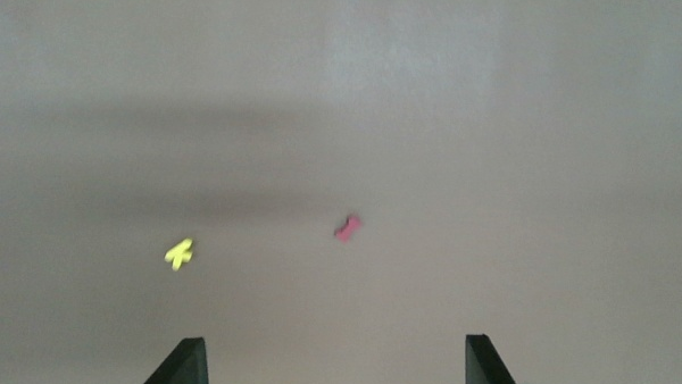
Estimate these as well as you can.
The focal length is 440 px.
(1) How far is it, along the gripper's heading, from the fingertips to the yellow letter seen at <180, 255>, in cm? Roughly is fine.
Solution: 36 centimeters
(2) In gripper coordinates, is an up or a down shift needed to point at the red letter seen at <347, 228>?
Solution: down
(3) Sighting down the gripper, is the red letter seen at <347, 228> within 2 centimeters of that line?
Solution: no
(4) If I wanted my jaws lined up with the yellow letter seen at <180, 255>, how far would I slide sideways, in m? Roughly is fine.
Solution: left 0.21 meters
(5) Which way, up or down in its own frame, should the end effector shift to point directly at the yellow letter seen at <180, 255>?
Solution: down
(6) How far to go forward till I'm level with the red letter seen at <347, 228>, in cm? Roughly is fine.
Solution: 37 centimeters
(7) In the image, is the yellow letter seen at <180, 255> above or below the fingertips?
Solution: above
